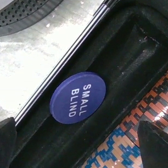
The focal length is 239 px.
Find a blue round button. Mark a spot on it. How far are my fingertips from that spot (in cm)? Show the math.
Where the fingertips would meet: pixel (75, 124), depth ≈ 14.9 cm
Blue round button: pixel (77, 97), depth ≈ 18.0 cm
Ahead = object depth - fingertip depth = 18.0 - 14.9 = 3.1 cm
Right of the fingertips ≈ 0.0 cm
Down from the fingertips ≈ -1.6 cm
Total distance = √(ahead² + right² + down²) = √(3.1² + 0.0² + (-1.6)²) = 3.5 cm
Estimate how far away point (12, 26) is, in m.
0.206
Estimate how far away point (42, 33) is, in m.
0.207
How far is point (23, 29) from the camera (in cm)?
20.7
